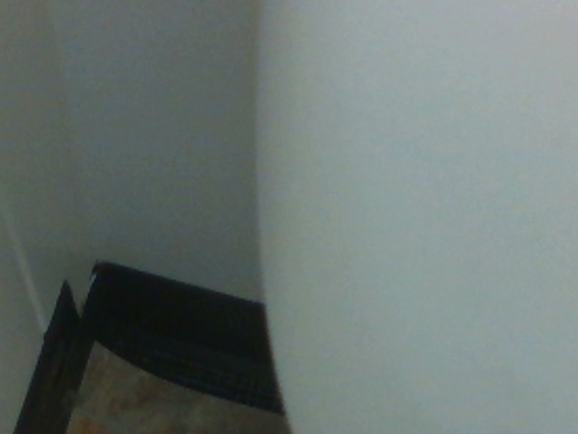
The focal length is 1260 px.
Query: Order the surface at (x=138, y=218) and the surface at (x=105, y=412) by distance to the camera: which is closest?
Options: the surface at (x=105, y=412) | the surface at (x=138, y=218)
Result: the surface at (x=138, y=218)
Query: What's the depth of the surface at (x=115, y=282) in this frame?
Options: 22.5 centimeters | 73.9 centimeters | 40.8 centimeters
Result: 73.9 centimeters
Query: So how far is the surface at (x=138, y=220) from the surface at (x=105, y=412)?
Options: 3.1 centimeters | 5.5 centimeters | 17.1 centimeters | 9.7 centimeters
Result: 17.1 centimeters
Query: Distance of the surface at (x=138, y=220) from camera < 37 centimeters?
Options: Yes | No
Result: No
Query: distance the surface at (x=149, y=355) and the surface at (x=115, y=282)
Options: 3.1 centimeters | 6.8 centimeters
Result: 6.8 centimeters
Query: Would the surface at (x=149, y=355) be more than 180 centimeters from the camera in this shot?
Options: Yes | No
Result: No
